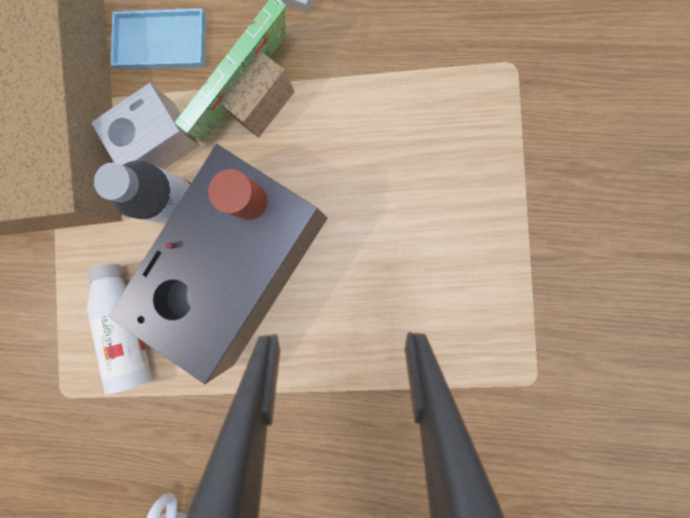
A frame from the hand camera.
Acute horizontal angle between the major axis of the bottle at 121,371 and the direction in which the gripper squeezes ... 77°
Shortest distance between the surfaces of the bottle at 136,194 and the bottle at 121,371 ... 0.059 m
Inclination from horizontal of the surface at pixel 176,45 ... 0°
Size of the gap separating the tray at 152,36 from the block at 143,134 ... 0.037 m
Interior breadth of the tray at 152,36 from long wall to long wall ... 0.054 m
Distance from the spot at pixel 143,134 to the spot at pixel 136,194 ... 0.087 m
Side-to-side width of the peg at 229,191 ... 0.034 m
